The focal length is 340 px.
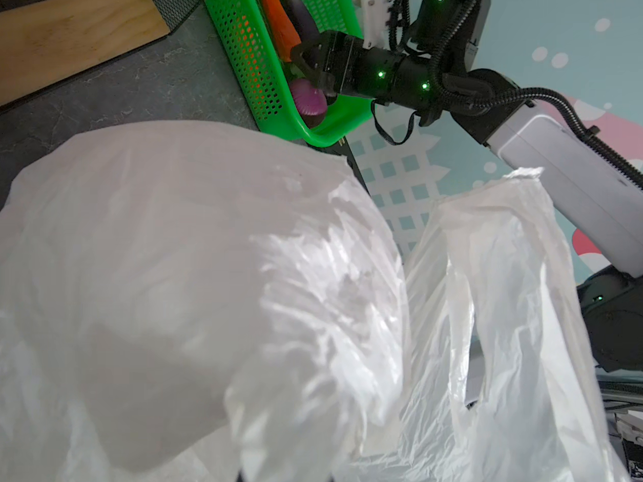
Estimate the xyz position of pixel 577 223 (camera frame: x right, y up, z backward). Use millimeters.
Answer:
(248, 18, -367)

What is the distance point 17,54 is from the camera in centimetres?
26.0

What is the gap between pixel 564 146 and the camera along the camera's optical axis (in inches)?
13.85

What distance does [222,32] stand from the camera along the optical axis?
17.04 inches

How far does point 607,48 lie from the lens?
1.650ft

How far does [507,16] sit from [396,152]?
0.27m

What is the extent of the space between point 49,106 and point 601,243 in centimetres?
53.4

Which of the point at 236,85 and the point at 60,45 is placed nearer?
the point at 60,45

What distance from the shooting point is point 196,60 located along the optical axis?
42.3cm

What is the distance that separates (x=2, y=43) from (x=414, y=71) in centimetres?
40.5

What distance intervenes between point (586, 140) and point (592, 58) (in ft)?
0.85

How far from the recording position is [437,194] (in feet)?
2.35

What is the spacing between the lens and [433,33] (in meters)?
0.38

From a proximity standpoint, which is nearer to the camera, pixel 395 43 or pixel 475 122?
pixel 475 122

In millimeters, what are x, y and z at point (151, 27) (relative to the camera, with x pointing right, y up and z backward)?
(-196, 230, -363)

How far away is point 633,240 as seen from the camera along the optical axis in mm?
345

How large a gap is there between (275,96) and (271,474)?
41.3cm

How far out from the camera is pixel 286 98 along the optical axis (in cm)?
40.9

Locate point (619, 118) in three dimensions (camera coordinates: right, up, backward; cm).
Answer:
(42.2, 16.7, -53.4)

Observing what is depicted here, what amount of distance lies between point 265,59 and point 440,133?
0.38m

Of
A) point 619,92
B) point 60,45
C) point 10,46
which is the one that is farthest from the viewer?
point 619,92

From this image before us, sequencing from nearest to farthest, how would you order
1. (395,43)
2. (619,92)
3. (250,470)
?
(250,470)
(395,43)
(619,92)

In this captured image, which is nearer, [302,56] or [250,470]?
[250,470]
